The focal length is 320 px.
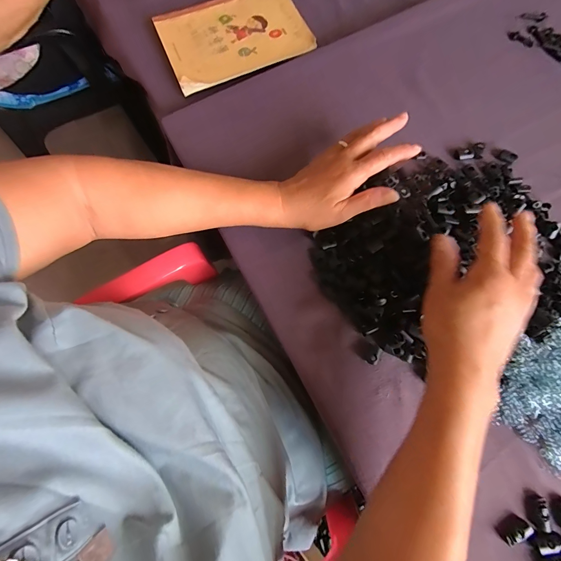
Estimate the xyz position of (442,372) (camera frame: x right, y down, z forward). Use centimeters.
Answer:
(13.3, 7.5, 27.6)

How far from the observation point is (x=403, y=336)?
347 millimetres

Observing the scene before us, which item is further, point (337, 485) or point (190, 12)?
point (190, 12)

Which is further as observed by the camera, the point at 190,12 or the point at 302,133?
the point at 190,12

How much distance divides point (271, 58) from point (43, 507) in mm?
552

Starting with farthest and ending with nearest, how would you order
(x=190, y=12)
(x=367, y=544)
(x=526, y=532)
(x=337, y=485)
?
1. (x=190, y=12)
2. (x=337, y=485)
3. (x=526, y=532)
4. (x=367, y=544)

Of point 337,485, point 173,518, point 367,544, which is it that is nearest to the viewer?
point 173,518

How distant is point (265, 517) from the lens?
253 mm

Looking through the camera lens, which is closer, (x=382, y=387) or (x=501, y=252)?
(x=501, y=252)

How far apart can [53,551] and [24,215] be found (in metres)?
0.222

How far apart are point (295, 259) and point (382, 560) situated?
10.89 inches

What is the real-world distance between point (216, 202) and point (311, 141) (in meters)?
0.181

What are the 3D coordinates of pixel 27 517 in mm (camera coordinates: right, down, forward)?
(-124, 116, 154)

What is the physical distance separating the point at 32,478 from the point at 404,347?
32.7 cm

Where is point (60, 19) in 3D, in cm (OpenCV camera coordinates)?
(-40.0, -47.5, 55.8)

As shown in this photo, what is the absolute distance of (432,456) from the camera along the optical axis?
260mm

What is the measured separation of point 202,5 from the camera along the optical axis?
493mm

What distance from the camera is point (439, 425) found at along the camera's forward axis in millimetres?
265

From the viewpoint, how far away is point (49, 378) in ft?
0.585

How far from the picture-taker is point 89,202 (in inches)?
10.99

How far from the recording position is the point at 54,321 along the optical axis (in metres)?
0.206

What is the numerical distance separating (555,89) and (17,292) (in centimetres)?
67.1

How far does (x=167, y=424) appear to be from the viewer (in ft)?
0.706
